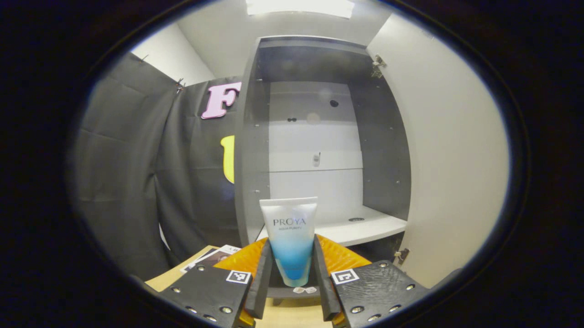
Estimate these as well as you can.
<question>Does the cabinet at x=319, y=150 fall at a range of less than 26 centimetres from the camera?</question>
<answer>yes</answer>
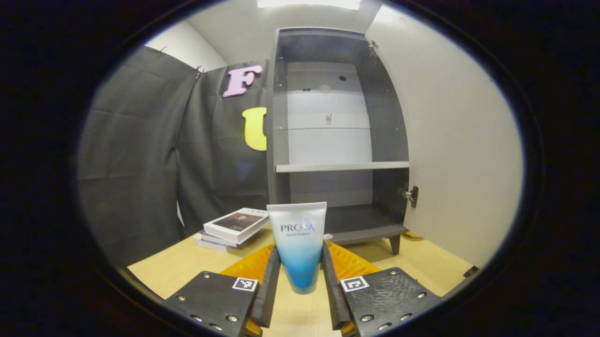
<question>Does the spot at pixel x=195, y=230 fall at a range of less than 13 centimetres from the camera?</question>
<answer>no</answer>
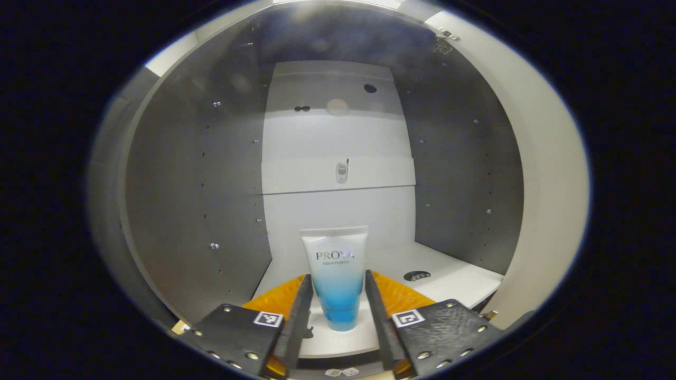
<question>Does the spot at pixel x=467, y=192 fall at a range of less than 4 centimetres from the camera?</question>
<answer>no</answer>
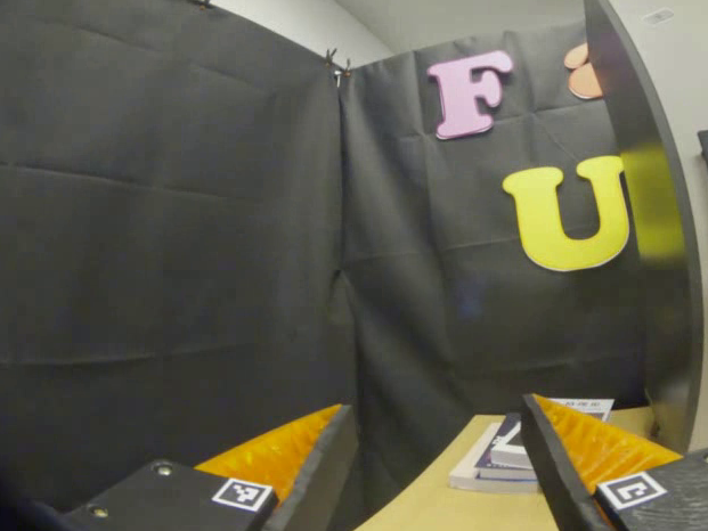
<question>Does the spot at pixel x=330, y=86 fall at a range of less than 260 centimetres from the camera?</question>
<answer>yes</answer>
